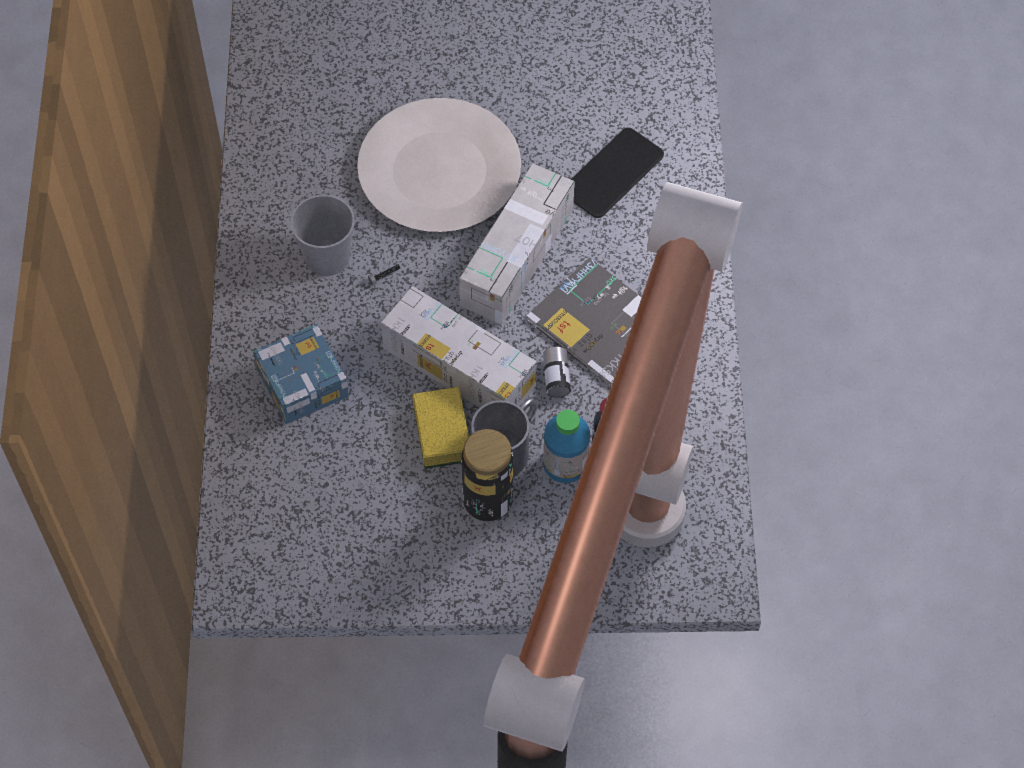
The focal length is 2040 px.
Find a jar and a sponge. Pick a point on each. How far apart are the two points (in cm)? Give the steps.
Jar: at (487, 475), depth ≈ 255.4 cm
Sponge: at (440, 426), depth ≈ 270.0 cm
Gap in the image plane ≈ 8.7 cm
Depth gap = 270.0 − 255.4 = 14.6 cm
Straight-line distance = √(gap in the image plane² + depth gap²) = √(8.7² + 14.6²) = 17.0 cm
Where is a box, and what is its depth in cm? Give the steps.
Position in the image: (516, 244)
Edges: (474, 312), (558, 174)
Size in pixels = √((558 − 474)² + (312 − 174)²) = 162 px
True size ≈ 22.9 cm
Distance from the camera = focal length × true size / size in pixels = 2040 × 22.9 / 162 = 288.4 cm
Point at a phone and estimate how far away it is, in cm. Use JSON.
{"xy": [614, 171], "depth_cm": 293.5}
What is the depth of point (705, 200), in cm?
214.2
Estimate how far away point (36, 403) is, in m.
2.21
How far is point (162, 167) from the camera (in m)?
3.09
